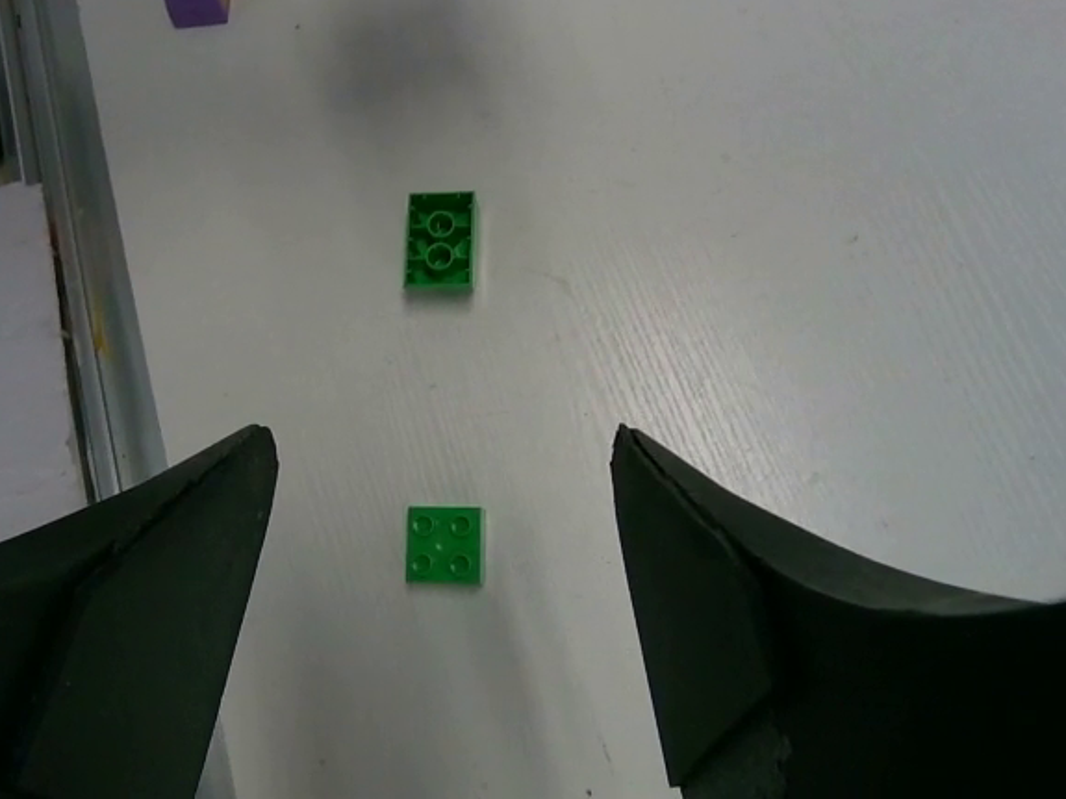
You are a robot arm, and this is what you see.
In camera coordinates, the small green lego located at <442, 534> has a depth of 30.7 cm.
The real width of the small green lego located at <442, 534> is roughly 3.1 cm.
